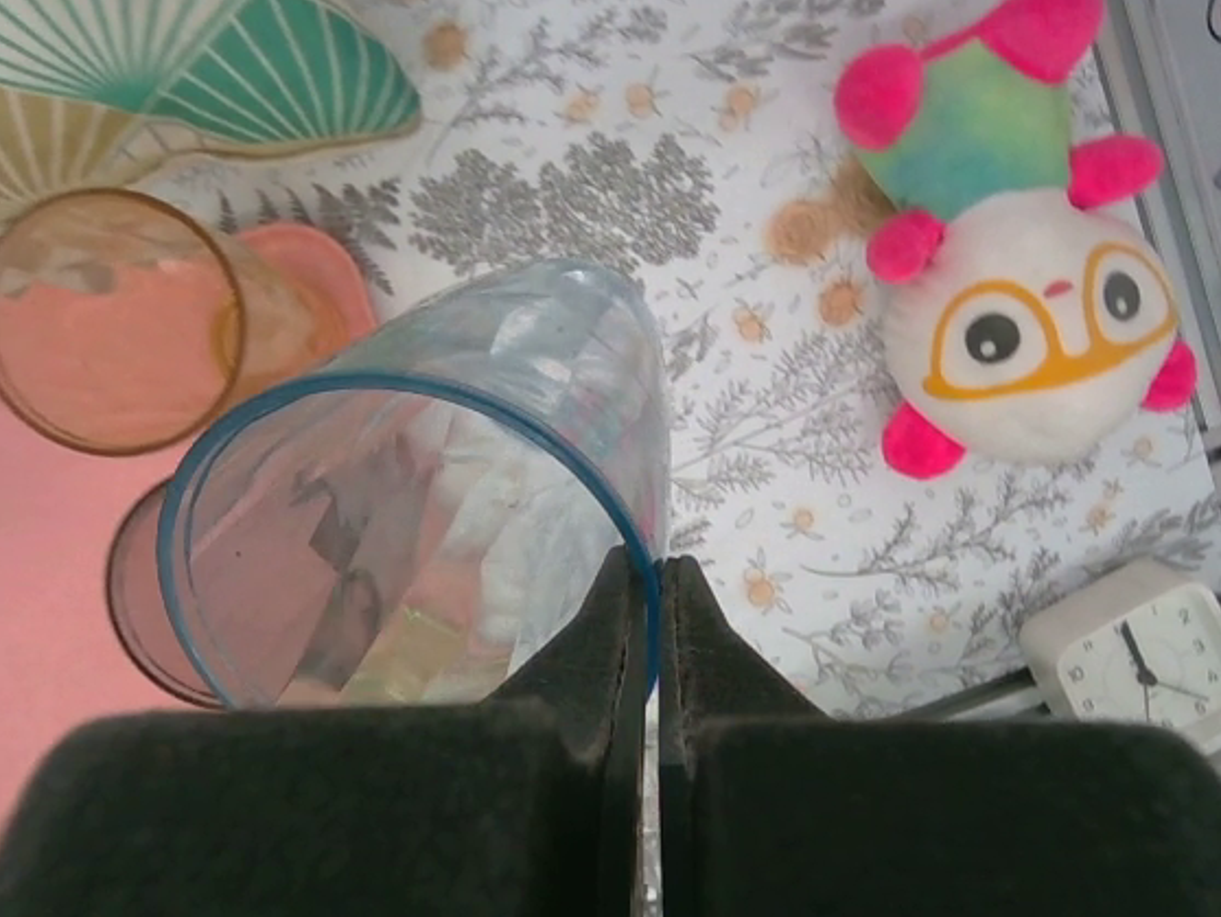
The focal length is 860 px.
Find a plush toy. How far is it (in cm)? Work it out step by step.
Position in the image: (1031, 305)
Endpoints: (974, 25), (1049, 463)
Span in the image = √((1049 - 974)² + (463 - 25)²) = 444 px
Real span ≈ 18.8 cm
Depth = focal length × real span / span in the image = 860 × 18.8 / 444 = 36.4 cm
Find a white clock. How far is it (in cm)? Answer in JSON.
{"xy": [1138, 648], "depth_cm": 41.5}
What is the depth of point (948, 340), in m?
0.358
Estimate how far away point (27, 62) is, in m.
0.286
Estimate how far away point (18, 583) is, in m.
0.410
